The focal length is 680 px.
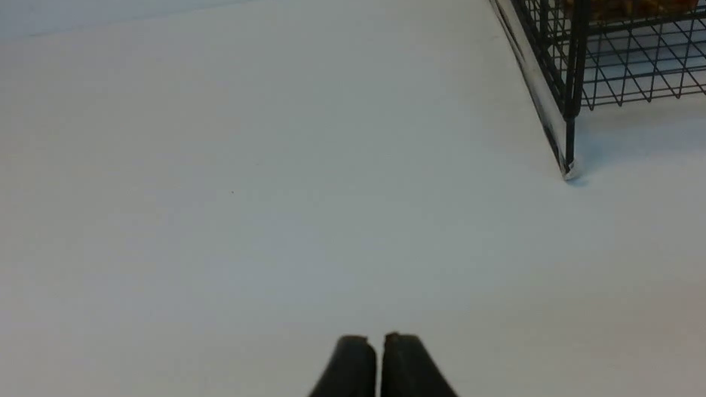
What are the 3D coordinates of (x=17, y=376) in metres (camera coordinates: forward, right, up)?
(0.304, -0.148, -0.079)

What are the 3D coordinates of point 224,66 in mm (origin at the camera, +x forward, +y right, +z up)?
(490, -92, 94)

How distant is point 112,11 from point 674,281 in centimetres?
46.8

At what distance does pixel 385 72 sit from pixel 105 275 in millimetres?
220

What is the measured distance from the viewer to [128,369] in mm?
299

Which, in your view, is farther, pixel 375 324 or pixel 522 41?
pixel 522 41

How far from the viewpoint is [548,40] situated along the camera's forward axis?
346mm

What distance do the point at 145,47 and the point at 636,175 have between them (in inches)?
14.47

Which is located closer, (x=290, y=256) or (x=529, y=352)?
(x=529, y=352)

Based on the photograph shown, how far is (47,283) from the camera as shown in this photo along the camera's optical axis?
13.65 inches

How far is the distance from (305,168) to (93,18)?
0.286 metres

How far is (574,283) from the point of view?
0.303 meters

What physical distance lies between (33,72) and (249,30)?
0.537 feet

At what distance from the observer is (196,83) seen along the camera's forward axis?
1.565 feet

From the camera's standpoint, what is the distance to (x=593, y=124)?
38.6 cm

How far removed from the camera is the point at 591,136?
0.378 metres

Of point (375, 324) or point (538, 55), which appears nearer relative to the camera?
point (375, 324)

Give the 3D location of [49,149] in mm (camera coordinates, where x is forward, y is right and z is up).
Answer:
(439, -193, 31)

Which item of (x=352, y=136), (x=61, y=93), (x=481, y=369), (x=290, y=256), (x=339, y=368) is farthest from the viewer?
(x=61, y=93)

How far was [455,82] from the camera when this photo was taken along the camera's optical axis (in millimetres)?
437

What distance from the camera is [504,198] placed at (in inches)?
13.78

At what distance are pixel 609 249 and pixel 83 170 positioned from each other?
11.88 inches

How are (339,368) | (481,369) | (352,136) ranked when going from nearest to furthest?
1. (339,368)
2. (481,369)
3. (352,136)
